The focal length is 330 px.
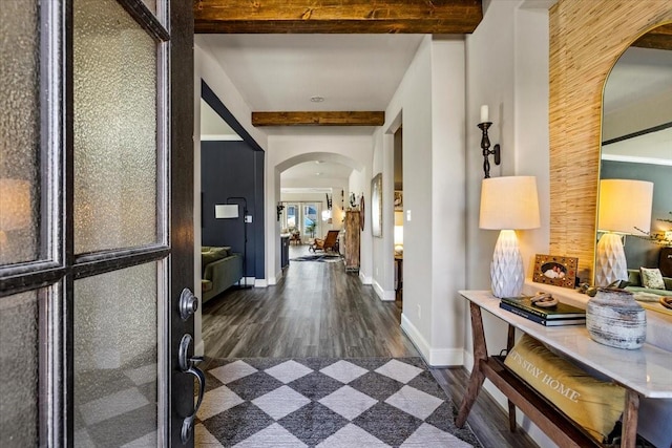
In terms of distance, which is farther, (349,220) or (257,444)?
(349,220)

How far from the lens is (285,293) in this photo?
5293mm

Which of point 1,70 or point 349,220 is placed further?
point 349,220

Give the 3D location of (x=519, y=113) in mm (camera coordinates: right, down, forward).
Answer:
(1073, -645, 1920)

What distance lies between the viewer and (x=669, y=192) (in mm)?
1129

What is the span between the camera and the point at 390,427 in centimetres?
187

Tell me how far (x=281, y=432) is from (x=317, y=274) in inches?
213

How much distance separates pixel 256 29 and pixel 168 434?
2577 mm

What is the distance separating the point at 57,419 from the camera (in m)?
0.48

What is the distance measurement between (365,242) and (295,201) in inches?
409

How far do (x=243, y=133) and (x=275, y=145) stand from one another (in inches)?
52.3

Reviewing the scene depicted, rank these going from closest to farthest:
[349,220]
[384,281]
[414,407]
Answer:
[414,407], [384,281], [349,220]

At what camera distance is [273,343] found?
3115 millimetres

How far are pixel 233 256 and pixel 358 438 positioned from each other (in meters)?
4.08

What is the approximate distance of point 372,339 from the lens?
3223 millimetres

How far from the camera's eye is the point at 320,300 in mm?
4785

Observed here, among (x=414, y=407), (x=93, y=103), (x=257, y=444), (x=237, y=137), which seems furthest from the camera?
(x=237, y=137)

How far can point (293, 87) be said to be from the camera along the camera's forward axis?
3980mm

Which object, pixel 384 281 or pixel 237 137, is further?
pixel 237 137

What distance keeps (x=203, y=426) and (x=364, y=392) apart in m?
1.02

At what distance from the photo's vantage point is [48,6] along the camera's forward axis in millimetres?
467

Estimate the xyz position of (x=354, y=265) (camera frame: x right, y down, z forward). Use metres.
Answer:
(0.43, 0.97, 7.59)

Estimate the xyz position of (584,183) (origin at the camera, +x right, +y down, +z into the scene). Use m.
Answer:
(1.17, -0.19, 1.55)
